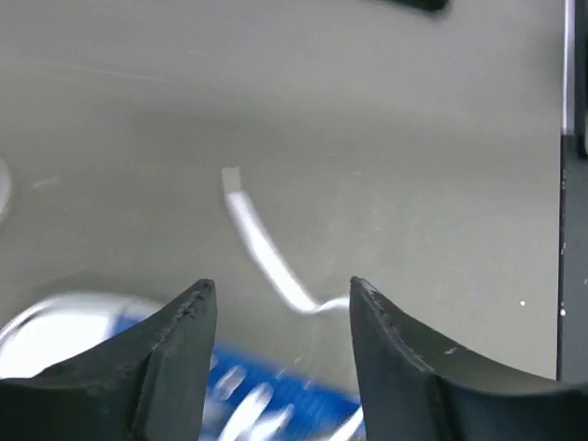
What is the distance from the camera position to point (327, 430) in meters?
0.210

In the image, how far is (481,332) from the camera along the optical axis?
31.2 cm

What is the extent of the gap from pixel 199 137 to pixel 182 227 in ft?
0.215

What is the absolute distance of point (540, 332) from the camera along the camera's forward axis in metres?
0.322

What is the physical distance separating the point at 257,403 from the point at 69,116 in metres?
0.223

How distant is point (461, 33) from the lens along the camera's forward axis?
375mm

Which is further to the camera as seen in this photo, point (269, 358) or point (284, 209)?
point (284, 209)

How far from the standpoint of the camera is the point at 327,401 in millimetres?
220

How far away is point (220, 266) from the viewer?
28.4cm

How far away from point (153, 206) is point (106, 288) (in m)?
0.060

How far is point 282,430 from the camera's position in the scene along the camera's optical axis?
206mm

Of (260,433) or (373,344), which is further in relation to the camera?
(260,433)

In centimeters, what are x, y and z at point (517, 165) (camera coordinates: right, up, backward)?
(18.0, 4.4, -35.4)

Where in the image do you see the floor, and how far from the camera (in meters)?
(262, 250), 0.292 meters

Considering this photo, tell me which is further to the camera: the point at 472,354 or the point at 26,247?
the point at 26,247

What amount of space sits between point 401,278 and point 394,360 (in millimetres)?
227

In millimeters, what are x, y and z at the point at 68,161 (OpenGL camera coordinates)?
(-149, 39, -279)

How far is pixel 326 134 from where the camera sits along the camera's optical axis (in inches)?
12.77
